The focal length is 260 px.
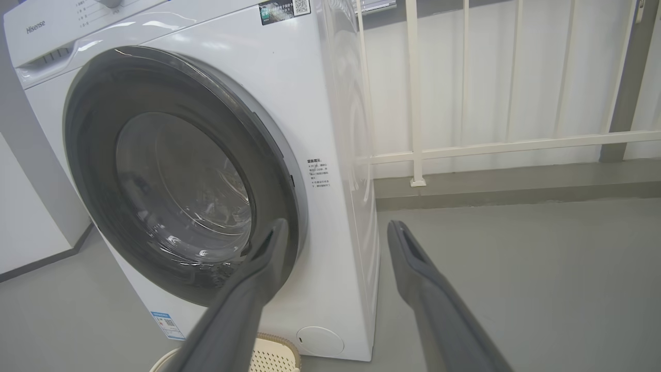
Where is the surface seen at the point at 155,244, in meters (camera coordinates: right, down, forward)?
(-0.392, 0.083, 0.559)

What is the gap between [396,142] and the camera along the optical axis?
4.176 ft

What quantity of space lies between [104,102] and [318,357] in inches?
26.52

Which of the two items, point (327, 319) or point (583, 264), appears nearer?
point (327, 319)

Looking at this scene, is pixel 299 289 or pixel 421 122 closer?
pixel 299 289

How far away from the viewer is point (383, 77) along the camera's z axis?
1161 mm

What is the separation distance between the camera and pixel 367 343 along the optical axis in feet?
1.789

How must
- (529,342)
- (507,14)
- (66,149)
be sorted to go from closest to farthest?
1. (66,149)
2. (529,342)
3. (507,14)

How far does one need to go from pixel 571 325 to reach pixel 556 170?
0.918 metres

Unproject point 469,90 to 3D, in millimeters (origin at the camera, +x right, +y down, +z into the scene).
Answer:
(619, -517, 1107)

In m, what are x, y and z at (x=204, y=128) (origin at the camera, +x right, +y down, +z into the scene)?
(-0.188, -0.117, 0.374)

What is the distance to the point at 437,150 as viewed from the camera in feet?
3.995

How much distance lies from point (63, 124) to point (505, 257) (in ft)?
3.845

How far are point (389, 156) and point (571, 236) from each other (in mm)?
778

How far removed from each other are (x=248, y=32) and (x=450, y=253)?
877mm

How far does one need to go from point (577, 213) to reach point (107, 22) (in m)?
1.483

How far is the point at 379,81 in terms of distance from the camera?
1.173m

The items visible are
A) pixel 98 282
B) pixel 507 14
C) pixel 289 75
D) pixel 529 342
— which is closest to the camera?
pixel 289 75

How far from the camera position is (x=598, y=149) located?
3.659 feet

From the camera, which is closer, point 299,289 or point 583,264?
point 299,289

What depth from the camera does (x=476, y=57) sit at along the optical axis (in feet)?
3.437

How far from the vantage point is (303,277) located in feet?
1.621

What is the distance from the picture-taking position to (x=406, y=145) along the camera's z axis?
1.267 meters
